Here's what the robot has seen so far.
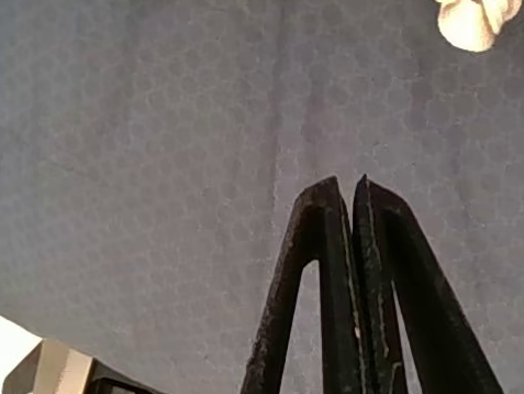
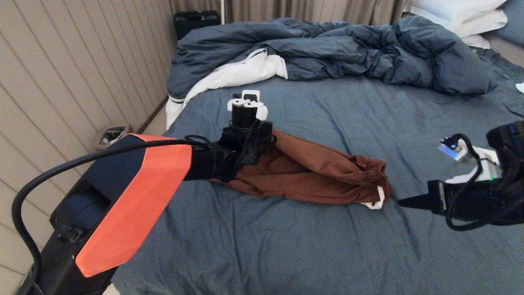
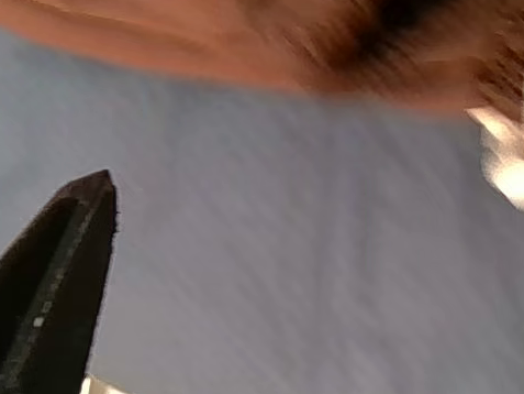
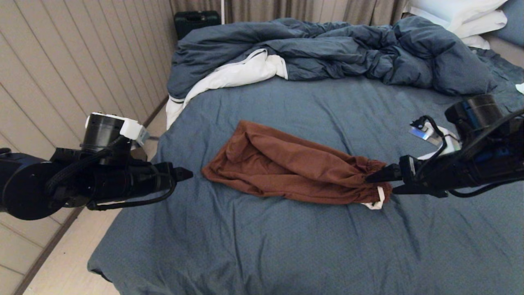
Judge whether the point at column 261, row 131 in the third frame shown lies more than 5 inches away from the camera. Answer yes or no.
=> Yes
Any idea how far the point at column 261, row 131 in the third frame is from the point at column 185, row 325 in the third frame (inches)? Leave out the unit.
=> 3.7
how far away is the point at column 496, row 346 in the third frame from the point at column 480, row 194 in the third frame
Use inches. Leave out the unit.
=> 1.9
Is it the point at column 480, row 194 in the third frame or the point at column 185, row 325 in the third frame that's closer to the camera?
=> point at column 480, row 194 in the third frame
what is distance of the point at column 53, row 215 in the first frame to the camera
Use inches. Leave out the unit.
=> 11.6
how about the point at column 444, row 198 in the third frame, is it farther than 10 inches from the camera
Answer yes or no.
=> No
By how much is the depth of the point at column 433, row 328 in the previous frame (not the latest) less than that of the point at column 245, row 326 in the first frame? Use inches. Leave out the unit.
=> 1.5
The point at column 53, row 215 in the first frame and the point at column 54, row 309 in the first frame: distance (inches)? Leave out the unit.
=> 2.0
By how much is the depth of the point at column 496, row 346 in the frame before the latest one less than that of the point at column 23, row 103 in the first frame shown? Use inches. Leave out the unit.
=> 2.9
